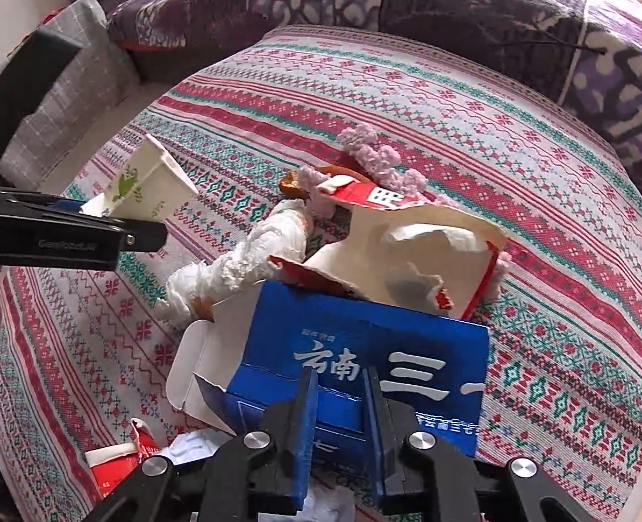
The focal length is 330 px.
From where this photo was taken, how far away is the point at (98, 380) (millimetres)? Looking through the camera, the point at (98, 380) is about 194 mm away.
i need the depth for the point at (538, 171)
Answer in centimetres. The point at (538, 171) lies at roughly 20.9 cm from the camera.
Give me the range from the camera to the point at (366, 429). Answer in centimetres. In camera coordinates, the point at (366, 429) has a depth of 8.9 cm.
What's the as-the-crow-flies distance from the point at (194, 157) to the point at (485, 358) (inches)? The 3D distance between the point at (194, 157) and the point at (485, 358) comes to 11.0 in.
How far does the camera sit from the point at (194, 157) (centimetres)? In this image, the depth of the point at (194, 157) is roughly 27.9 cm.
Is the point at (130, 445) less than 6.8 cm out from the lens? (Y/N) N
